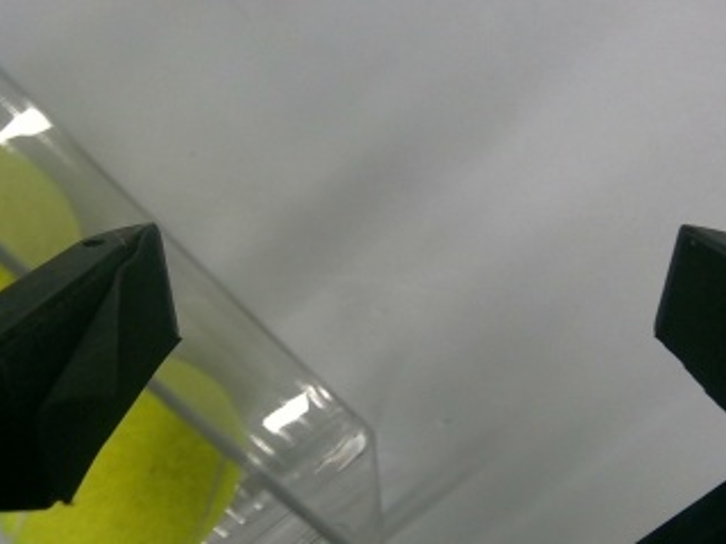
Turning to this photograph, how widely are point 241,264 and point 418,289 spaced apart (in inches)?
2.60

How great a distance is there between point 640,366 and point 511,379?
5.5 cm

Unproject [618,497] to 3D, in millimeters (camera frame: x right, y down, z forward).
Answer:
(115, 102, 213)

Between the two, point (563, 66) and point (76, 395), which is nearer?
point (76, 395)

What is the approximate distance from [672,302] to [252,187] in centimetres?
13.6

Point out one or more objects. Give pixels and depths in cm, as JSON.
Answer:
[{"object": "yellow ball", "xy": [159, 477], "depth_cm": 14.4}]

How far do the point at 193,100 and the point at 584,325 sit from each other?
16.7cm

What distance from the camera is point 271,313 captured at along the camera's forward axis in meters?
0.187

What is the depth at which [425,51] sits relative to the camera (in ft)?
0.537

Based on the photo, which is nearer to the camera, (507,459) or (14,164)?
(14,164)

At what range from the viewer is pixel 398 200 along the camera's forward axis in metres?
0.177

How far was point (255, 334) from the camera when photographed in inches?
7.43

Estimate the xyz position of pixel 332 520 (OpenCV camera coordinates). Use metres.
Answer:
(-0.013, 0.106, 0.210)

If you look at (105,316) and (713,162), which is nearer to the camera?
(105,316)

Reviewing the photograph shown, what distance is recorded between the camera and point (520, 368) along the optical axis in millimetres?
196

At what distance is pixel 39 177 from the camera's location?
0.167 metres

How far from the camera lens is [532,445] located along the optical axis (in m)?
0.205

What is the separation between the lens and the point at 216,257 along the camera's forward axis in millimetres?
181
